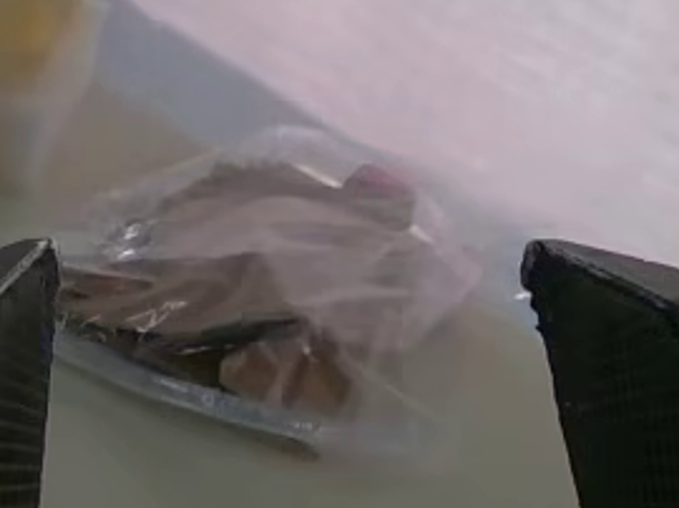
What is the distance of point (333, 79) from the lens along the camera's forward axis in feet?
2.842

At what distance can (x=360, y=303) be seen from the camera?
0.528 meters

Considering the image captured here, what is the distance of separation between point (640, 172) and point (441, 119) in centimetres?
15.5

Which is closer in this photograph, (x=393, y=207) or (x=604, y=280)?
(x=604, y=280)

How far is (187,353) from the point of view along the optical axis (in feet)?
1.334

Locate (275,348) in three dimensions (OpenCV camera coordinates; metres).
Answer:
(-0.028, 0.041, 0.435)

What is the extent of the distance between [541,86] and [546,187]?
78 mm

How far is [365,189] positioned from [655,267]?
48.3cm

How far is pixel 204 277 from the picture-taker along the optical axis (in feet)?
1.289

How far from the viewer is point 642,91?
77.5 centimetres

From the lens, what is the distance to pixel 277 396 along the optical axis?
0.425 metres

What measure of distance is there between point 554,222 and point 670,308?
74.3cm

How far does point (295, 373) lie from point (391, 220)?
0.114 m

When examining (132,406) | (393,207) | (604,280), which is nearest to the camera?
(604,280)

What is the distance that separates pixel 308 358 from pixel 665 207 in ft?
1.347

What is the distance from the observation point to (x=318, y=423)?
428mm

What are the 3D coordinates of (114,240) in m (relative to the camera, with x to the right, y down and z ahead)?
(-0.098, -0.006, 0.427)

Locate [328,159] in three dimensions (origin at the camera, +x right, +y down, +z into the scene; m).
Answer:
(-0.009, -0.063, 0.675)

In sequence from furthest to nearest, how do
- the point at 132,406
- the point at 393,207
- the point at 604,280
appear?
the point at 393,207
the point at 132,406
the point at 604,280

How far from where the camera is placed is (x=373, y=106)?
0.857 m

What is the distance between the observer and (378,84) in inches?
33.59
